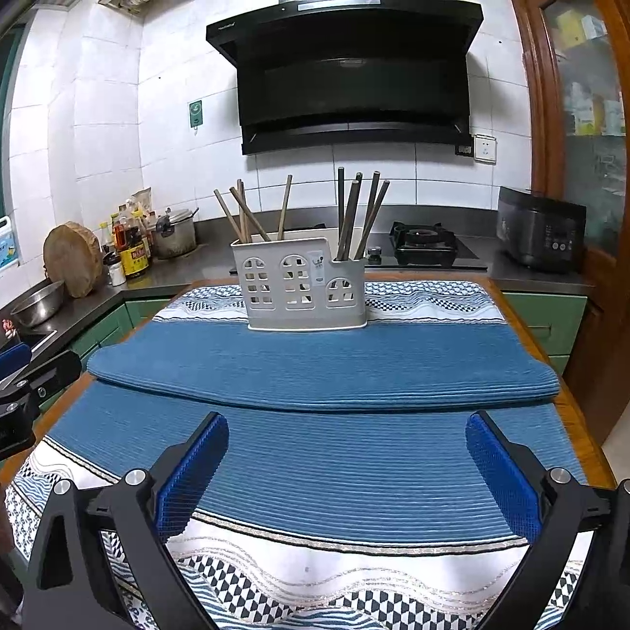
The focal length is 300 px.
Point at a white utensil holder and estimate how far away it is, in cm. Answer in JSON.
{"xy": [293, 286], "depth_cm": 42.7}
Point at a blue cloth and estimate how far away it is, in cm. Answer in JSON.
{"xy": [352, 477], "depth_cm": 24.3}
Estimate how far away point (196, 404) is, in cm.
33.1
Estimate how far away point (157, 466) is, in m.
0.07
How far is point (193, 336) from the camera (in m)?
0.46
